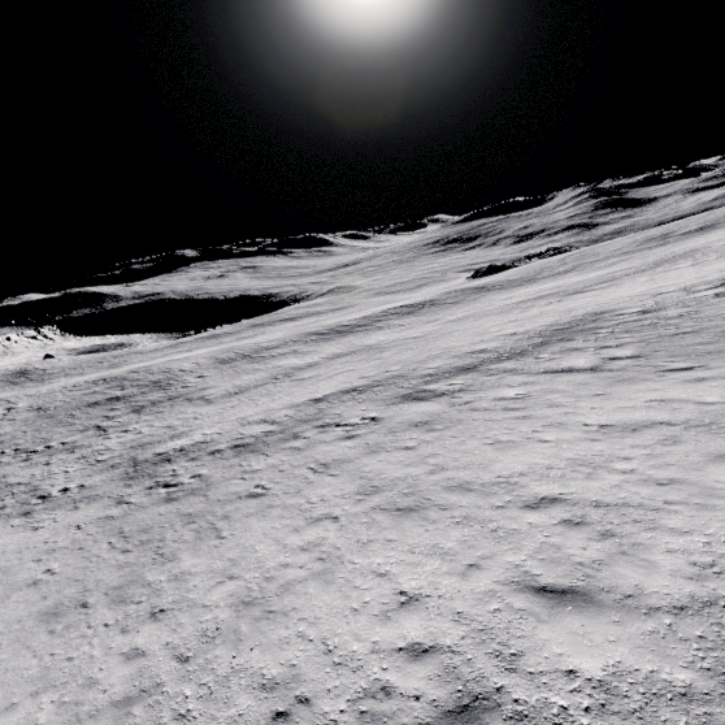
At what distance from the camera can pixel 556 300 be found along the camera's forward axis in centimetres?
3456

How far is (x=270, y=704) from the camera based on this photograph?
20.6 ft

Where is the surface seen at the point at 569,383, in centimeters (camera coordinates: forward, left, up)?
(1604, -781, -85)

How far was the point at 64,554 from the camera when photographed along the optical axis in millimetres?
13471

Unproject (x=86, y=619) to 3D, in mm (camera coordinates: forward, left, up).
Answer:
(9636, 6659, -6198)

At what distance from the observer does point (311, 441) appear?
1739 cm

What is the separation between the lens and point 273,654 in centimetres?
720

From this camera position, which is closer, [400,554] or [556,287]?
[400,554]

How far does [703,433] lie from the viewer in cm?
1061

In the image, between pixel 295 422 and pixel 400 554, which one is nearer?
pixel 400 554

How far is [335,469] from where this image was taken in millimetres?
13995

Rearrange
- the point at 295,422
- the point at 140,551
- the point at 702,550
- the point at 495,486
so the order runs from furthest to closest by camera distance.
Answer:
the point at 295,422 > the point at 140,551 > the point at 495,486 > the point at 702,550

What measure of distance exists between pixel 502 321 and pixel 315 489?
23540 millimetres

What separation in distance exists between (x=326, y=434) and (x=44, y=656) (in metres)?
11.0

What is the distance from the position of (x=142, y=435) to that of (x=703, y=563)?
93.1 ft

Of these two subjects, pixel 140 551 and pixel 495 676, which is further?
pixel 140 551

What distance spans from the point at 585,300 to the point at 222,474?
2754cm

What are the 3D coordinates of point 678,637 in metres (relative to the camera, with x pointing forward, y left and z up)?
(5.83, -4.35, -3.80)

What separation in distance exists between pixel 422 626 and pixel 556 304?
30.5 metres

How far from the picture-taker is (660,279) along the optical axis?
30.1 metres

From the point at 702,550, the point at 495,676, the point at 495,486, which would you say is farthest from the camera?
the point at 495,486

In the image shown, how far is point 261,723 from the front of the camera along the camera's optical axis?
6.03 metres

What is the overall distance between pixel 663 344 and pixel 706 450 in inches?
364
